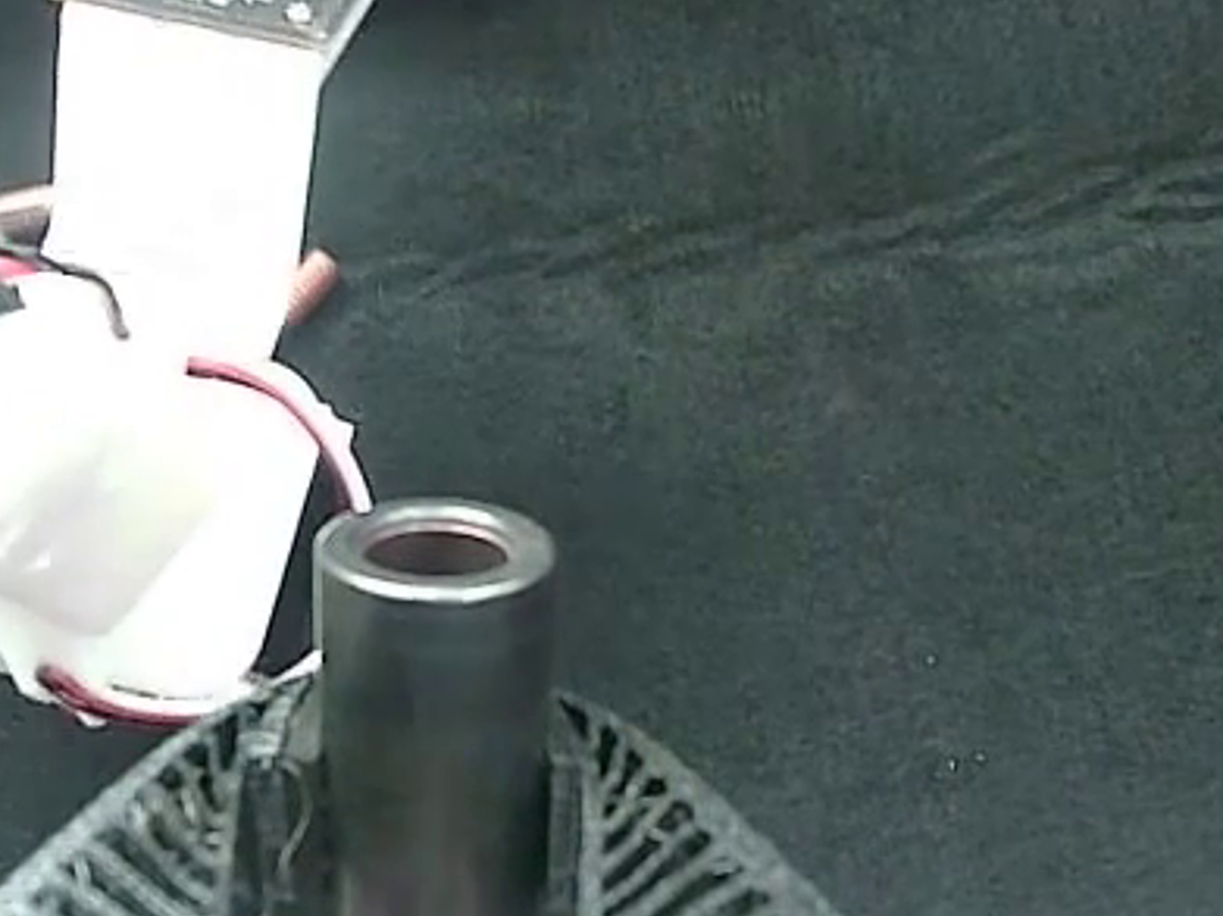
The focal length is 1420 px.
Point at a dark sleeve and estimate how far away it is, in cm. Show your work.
Location: (436, 683)
Edge pixels: (323, 742), (548, 742)
Span in the image = 548 - 323 = 225 px
Physical span ~ 1.8 cm
Distance = focal length * physical span / span in the image = 1420 * 1.8 / 225 = 11.4 cm
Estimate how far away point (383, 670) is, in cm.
10.9
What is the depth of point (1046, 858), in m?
0.270
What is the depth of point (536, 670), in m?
0.113
